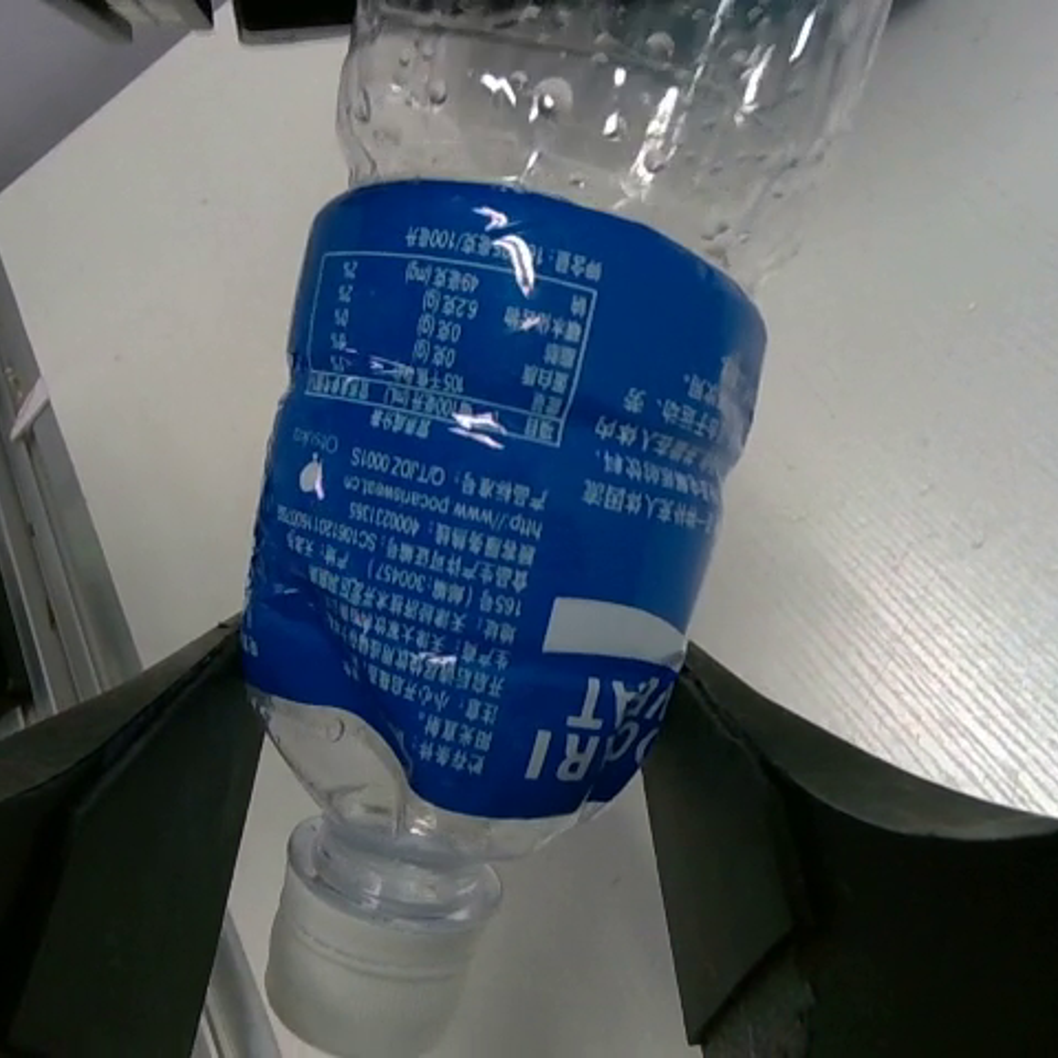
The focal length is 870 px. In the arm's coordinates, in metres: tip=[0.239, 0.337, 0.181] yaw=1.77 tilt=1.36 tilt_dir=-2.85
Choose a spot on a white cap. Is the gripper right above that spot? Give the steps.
White cap: at (364, 986)
Going straight down, the gripper lands at: (453, 638)
Error right in the picture ≈ -0.004 m
Error up in the picture ≈ -0.053 m
Picture right, in the arm's axes = (cos(yaw), sin(yaw)) = (cos(1.77), sin(1.77)) = (-0.198, 0.980)
Picture up, in the arm's axes = (-sin(yaw), cos(yaw)) = (-0.980, -0.198)
Move = error right × picture right + error up × picture up = -0.004 × (-0.198, 0.980) + (-0.053) × (-0.980, -0.198) = (0.053, 0.007) m
Target = tip + move = (0.239, 0.337) + (0.053, 0.007) = (0.292, 0.344) m
Length of the move = √(0.053² + 0.007²) = 0.053 m
Lined up (within 0.02 m)? 0.053 ≥ 0.02, so no
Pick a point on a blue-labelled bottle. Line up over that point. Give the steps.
Blue-labelled bottle: at (525, 342)
Going straight down, the gripper lands at: (453, 638)
Error right in the picture ≈ 0.035 m
Error up in the picture ≈ 0.005 m
Picture right, in the arm's axes = (cos(yaw), sin(yaw)) = (cos(1.77), sin(1.77)) = (-0.198, 0.980)
Picture up, in the arm's axes = (-sin(yaw), cos(yaw)) = (-0.980, -0.198)
Move = error right × picture right + error up × picture up = 0.035 × (-0.198, 0.980) + 0.005 × (-0.980, -0.198) = (-0.012, 0.033) m
Target = tip + move = (0.239, 0.337) + (-0.012, 0.033) = (0.227, 0.370) m
Length of the move = √((-0.012)² + 0.033²) = 0.035 m
Lined up before the move (within 0.02 m)? 0.035 ≥ 0.02, so no
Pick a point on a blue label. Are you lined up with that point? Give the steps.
Blue label: at (516, 413)
Going straight down, the gripper lands at: (453, 638)
Error right in the picture ≈ 0.033 m
Error up in the picture ≈ 0.000 m
Picture right, in the arm's axes = (cos(yaw), sin(yaw)) = (cos(1.77), sin(1.77)) = (-0.198, 0.980)
Picture up, in the arm's axes = (-sin(yaw), cos(yaw)) = (-0.980, -0.198)
Move = error right × picture right + error up × picture up = 0.033 × (-0.198, 0.980) + 0.000 × (-0.980, -0.198) = (-0.007, 0.032) m
Target = tip + move = (0.239, 0.337) + (-0.007, 0.032) = (0.232, 0.369) m
Length of the move = √((-0.007)² + 0.032²) = 0.033 m
Lined up (within 0.02 m)? 0.033 ≥ 0.02, so no
